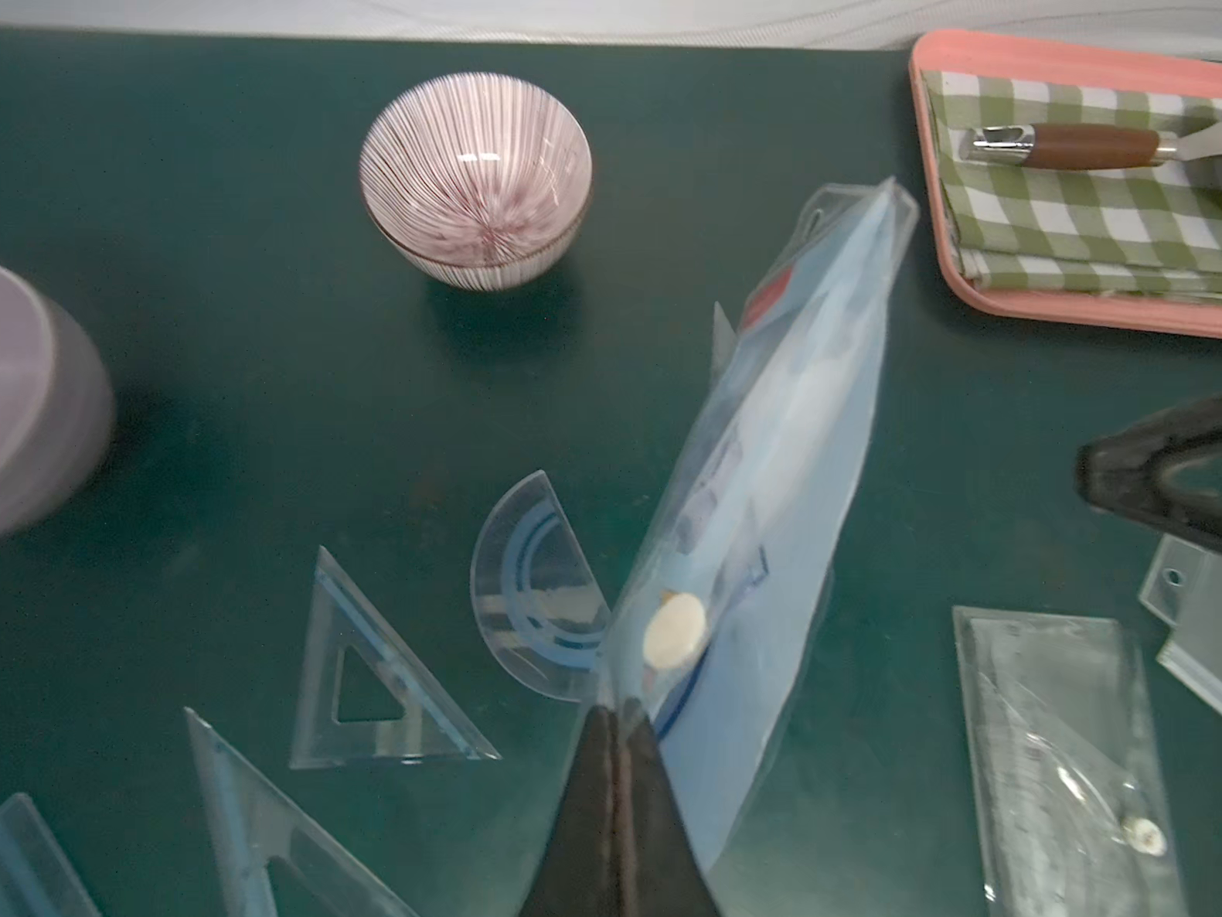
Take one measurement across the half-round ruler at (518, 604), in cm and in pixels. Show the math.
Physical size ≈ 5.7 cm
Endpoints: (477, 623), (591, 571)
Apparent size = √((591 − 477)² + (623 − 571)²) = 125 px
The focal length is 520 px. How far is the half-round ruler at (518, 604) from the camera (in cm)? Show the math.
Depth = focal length × physical size / apparent size = 520 × 5.7 / 125 = 23.7 cm
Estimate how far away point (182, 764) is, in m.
0.22
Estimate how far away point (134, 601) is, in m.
0.23
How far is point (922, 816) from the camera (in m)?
0.23
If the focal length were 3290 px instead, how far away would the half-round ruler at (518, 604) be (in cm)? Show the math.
Depth = focal length × physical size / apparent size = 3290 × 5.7 / 125 = 150.0 cm
